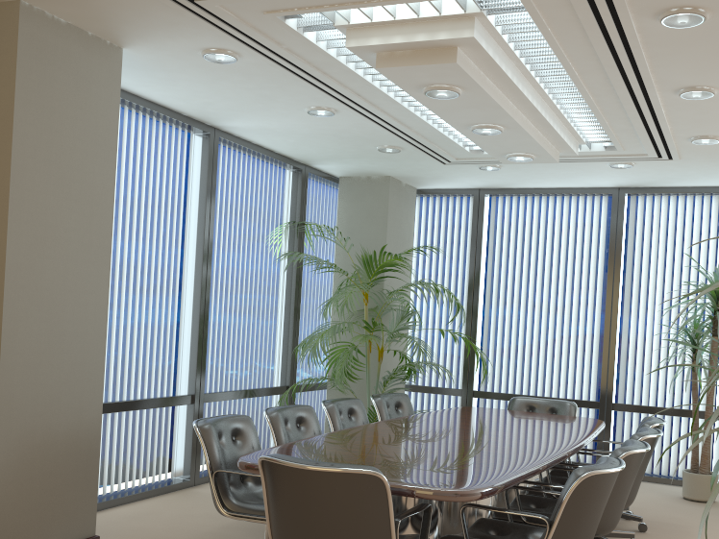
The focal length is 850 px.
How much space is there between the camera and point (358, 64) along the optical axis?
17.6 feet

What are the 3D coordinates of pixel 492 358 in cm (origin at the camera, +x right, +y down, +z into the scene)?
(149, 100, 941)

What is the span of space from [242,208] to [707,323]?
4.53m

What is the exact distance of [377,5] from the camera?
4249 millimetres

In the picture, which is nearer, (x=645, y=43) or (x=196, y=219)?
(x=645, y=43)

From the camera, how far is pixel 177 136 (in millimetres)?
7062

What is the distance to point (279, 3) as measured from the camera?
4.34 meters

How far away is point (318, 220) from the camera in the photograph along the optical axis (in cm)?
936

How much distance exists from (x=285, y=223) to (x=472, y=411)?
2.76 m

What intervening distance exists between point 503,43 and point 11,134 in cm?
266

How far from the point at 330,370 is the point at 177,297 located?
103 inches

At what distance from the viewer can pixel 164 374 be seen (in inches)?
270

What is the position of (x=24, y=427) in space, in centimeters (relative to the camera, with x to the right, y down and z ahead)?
(-181, 85, 457)

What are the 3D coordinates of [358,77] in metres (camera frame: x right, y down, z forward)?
(-0.01, -1.22, 5.50)

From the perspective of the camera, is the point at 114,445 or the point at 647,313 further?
the point at 647,313

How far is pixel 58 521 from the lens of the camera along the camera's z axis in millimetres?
4797

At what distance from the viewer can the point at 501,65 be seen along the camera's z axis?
4809 millimetres

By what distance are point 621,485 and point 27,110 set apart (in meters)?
3.84

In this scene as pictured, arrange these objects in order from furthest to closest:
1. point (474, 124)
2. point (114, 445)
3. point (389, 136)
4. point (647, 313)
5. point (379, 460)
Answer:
point (647, 313)
point (389, 136)
point (114, 445)
point (474, 124)
point (379, 460)

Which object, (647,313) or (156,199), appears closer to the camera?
(156,199)

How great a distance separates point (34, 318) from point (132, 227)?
2029 millimetres

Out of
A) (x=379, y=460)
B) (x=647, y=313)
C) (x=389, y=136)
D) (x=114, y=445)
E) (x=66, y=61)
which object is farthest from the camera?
(x=647, y=313)

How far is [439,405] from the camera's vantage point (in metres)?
9.63
